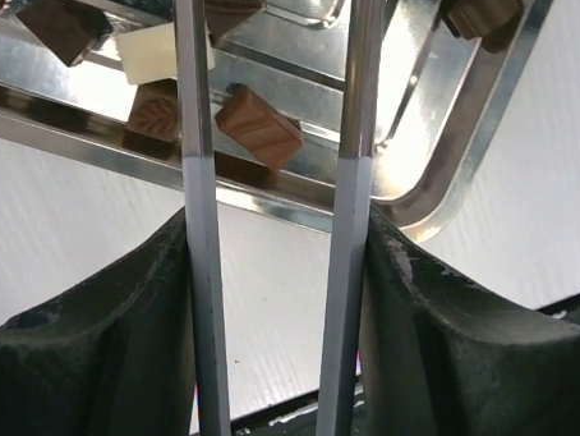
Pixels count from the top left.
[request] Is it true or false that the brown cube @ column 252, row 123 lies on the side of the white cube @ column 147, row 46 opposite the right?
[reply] false
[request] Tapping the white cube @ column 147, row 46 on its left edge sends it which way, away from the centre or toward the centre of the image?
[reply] toward the centre
